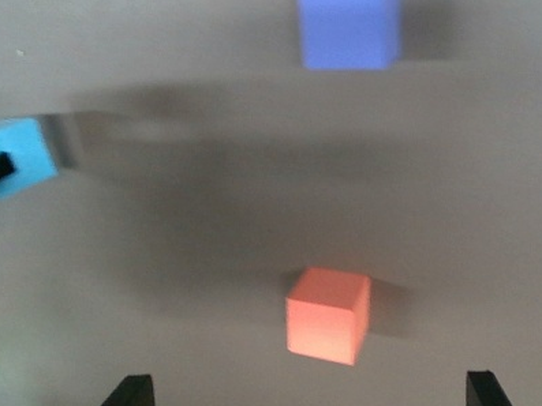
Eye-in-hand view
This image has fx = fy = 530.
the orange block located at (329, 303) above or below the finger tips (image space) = above
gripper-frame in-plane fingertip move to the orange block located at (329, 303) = left by 0.1 cm / down by 7.6 cm
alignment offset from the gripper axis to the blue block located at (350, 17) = right by 1.6 cm / up by 15.5 cm
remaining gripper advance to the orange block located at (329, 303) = 29.9 cm
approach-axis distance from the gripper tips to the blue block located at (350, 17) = 21.7 cm
